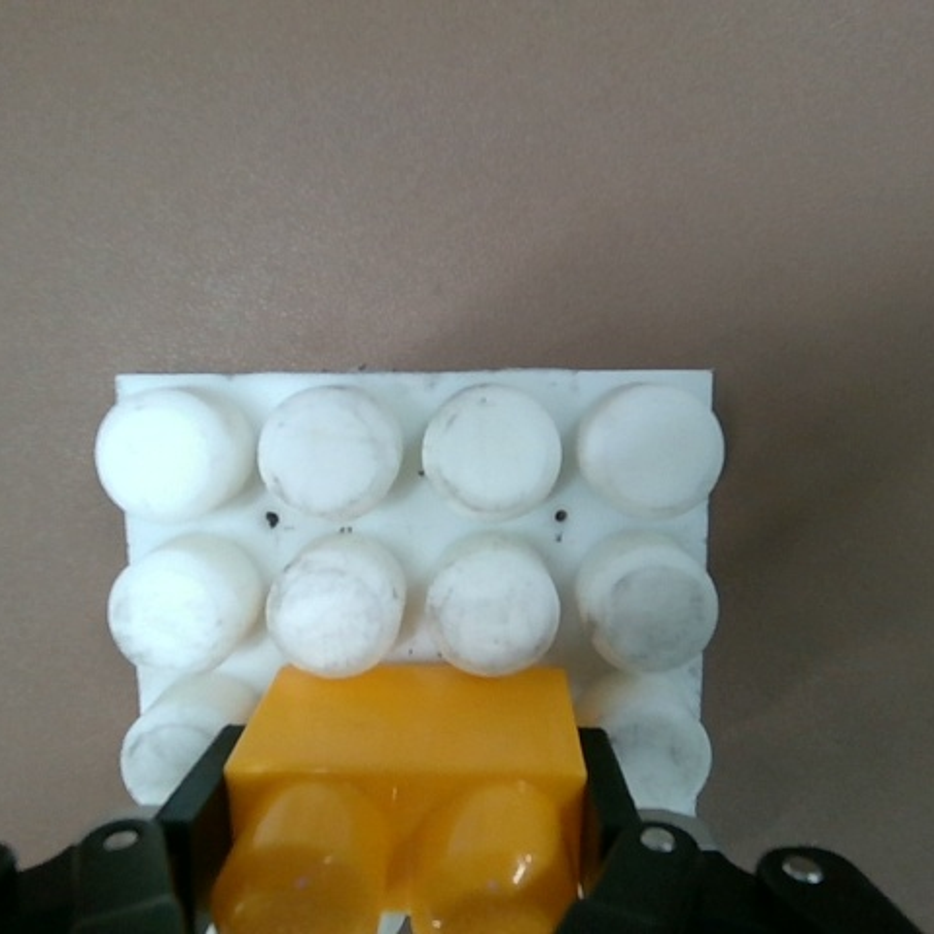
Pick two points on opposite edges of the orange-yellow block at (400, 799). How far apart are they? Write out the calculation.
True span: about 5.9 cm
Edge pixels: (230, 799), (580, 799)
Apparent span = 580 - 230 = 350 px
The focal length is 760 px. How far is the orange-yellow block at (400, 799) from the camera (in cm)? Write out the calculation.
Distance from the camera = focal length * true span / apparent span = 760 * 5.9 / 350 = 12.8 cm
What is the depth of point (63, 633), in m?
0.173
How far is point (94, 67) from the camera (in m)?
0.155
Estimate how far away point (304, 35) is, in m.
0.155
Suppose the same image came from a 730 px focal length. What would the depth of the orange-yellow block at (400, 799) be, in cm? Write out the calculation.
Distance from the camera = focal length * true span / apparent span = 730 * 5.9 / 350 = 12.3 cm
